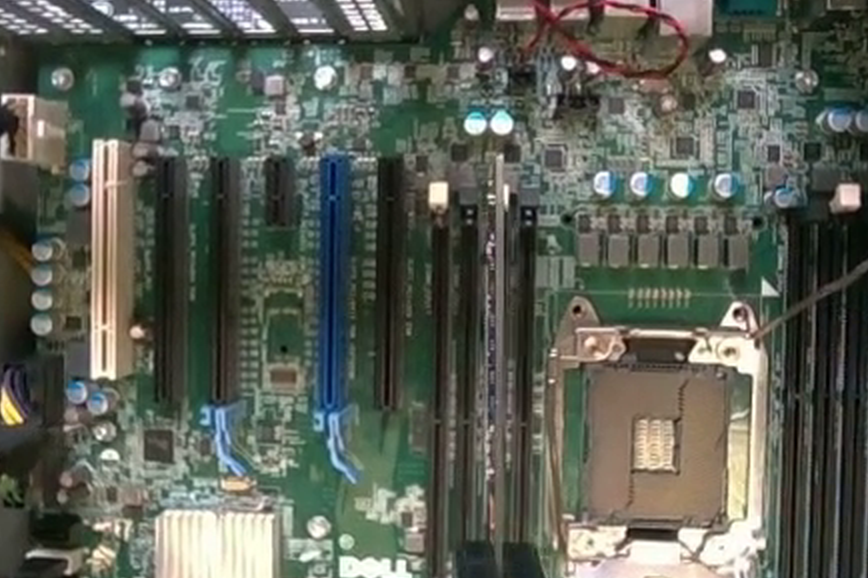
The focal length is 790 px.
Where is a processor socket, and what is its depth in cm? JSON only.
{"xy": [657, 439], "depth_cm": 28.1}
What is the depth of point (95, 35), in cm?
28.6
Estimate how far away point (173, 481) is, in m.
0.30
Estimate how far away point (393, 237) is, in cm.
28.3
